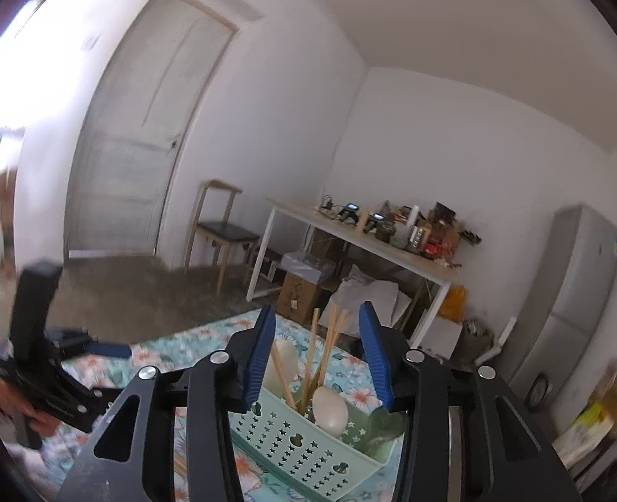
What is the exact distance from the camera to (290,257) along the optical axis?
159.9 cm

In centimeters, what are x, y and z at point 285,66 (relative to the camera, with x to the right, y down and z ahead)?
(-22.0, -157.3, 166.8)

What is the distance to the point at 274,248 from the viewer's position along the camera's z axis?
247.6cm

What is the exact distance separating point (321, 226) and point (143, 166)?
1.304m

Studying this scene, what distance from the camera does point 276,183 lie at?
2.177 m

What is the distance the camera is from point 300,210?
4.738 feet

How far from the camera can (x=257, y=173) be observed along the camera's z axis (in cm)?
197.2

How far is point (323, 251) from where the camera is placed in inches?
81.48

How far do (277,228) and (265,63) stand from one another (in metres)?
1.547

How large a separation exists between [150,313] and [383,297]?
1477 mm

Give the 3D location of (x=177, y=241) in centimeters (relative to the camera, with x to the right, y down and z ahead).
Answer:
(-95.2, -6.8, 160.8)

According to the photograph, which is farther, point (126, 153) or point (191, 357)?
point (126, 153)

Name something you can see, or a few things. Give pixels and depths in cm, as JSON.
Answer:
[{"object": "door", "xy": [140, 139], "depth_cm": 125.2}, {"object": "white spoon", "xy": [330, 410], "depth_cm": 21.0}, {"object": "holder", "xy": [308, 447], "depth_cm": 19.9}]

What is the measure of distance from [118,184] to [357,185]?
2190 millimetres

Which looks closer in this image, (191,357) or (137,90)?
(191,357)

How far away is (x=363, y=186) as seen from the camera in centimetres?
243.3

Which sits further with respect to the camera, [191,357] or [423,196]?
[423,196]

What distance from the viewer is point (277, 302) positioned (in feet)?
5.378
